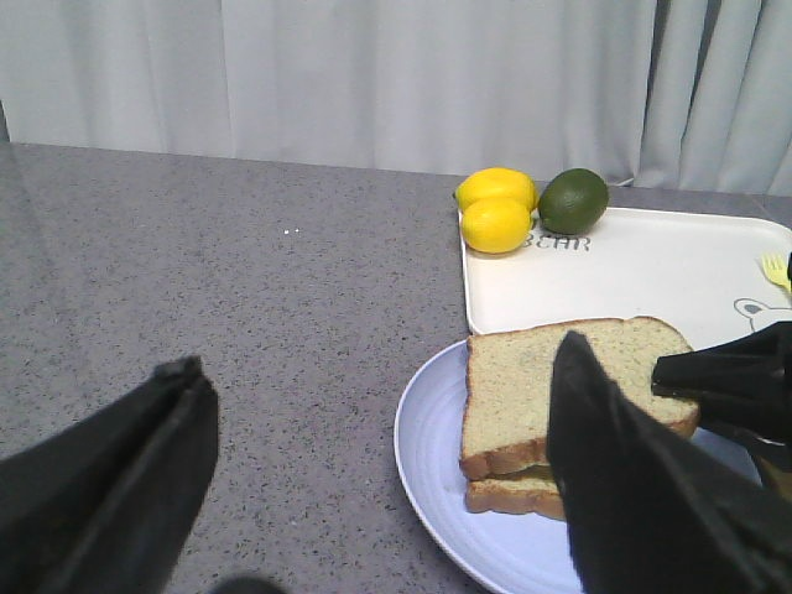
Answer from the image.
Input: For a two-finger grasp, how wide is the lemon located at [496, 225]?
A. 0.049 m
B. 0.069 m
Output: B.
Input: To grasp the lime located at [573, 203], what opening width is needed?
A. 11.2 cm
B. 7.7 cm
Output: B.
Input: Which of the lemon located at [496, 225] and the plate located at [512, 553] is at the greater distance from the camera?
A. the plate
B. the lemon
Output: B.
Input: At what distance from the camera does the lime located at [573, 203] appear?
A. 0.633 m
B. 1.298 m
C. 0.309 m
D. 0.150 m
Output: A.
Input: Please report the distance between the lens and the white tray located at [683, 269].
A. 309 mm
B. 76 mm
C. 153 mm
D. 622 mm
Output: D.
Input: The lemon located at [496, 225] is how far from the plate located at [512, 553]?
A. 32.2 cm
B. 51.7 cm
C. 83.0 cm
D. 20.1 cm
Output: A.
